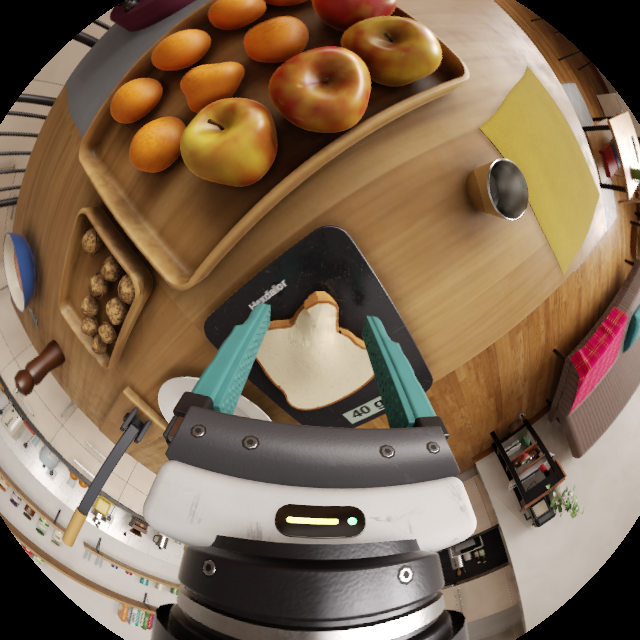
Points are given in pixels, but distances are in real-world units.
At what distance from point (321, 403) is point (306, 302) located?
0.119 metres

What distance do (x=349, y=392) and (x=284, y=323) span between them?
9.8 cm

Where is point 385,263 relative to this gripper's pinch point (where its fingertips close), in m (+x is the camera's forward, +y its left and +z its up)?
(0.026, -0.061, 0.051)

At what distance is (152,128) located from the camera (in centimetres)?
9.7

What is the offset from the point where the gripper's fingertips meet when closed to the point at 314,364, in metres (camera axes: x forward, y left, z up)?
(0.029, 0.003, -0.039)

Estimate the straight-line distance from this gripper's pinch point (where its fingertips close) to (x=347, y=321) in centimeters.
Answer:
4.2

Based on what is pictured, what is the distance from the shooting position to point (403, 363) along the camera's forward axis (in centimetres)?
11.2

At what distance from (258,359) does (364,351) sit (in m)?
0.098

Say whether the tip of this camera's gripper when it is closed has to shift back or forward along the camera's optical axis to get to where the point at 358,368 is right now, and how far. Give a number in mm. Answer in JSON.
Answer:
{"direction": "forward", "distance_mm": 39}

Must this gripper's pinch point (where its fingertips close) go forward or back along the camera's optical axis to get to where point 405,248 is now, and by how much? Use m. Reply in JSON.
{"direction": "forward", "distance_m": 0.019}

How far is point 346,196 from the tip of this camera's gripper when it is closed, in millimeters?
106

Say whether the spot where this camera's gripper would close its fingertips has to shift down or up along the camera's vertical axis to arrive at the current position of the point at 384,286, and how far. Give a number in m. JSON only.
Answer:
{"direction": "up", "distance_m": 0.031}

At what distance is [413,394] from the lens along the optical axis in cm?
9.0

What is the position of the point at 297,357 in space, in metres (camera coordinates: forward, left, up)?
(0.195, 0.020, -0.033)

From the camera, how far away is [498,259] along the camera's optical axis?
0.186 metres

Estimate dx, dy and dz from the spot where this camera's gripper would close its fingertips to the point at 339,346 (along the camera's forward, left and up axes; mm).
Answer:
(27, -19, -23)

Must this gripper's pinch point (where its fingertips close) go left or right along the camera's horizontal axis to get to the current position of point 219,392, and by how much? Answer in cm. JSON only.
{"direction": "left", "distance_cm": 3.7}

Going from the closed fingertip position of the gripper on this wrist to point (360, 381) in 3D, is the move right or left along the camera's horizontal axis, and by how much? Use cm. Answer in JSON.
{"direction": "right", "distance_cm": 4.2}

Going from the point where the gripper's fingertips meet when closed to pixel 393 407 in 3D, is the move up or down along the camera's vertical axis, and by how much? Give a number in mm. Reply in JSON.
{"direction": "down", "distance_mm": 39}

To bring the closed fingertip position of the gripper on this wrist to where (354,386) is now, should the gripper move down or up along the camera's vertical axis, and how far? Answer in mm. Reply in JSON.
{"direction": "down", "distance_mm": 66}
